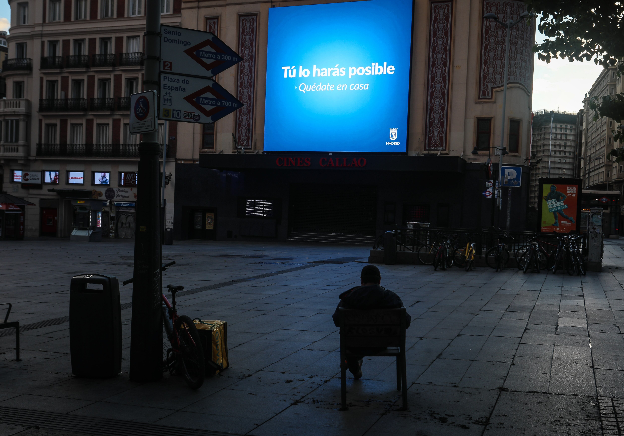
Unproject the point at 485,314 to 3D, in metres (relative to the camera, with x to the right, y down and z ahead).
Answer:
(2.90, 1.61, 9.65)

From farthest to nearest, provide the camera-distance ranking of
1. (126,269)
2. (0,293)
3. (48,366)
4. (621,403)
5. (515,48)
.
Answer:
1. (515,48)
2. (126,269)
3. (0,293)
4. (48,366)
5. (621,403)

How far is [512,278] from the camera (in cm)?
1530

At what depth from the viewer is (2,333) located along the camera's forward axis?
775 cm

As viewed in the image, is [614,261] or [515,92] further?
[515,92]

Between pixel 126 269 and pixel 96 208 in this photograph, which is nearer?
pixel 126 269

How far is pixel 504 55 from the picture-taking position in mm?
32844

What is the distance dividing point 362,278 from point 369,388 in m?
1.13

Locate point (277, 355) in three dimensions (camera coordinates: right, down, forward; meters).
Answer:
(-0.41, 1.61, 6.74)

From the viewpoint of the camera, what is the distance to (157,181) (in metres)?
5.67

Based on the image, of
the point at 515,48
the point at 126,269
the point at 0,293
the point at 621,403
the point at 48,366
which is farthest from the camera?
the point at 515,48

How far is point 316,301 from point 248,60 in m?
29.2

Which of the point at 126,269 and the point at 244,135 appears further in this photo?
the point at 244,135

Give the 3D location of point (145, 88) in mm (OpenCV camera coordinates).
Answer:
(-1635, -1265, 5652)

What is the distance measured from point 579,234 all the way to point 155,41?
50.6 feet

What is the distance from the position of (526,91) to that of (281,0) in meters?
16.2

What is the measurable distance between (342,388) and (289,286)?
327 inches

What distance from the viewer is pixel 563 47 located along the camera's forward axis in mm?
8195

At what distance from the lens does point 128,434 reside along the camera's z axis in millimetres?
4383

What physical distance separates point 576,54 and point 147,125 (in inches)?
247

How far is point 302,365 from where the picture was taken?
20.8ft

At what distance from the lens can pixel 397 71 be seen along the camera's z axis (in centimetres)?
3378

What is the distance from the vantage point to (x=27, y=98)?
146ft
